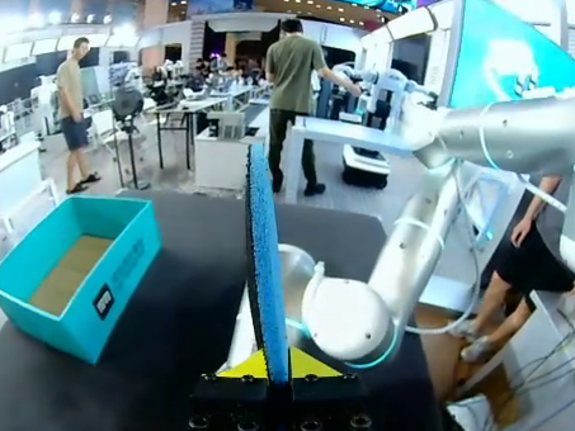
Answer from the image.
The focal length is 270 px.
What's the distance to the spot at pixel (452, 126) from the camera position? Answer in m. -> About 0.357 metres.
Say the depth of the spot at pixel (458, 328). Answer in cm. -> About 136.4 centimetres.
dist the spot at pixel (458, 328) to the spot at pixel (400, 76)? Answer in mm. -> About 2361 millimetres.
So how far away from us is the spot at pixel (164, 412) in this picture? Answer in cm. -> About 30.8 centimetres.
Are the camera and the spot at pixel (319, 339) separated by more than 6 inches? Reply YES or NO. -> YES.
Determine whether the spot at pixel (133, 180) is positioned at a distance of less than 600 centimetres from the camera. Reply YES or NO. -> YES.
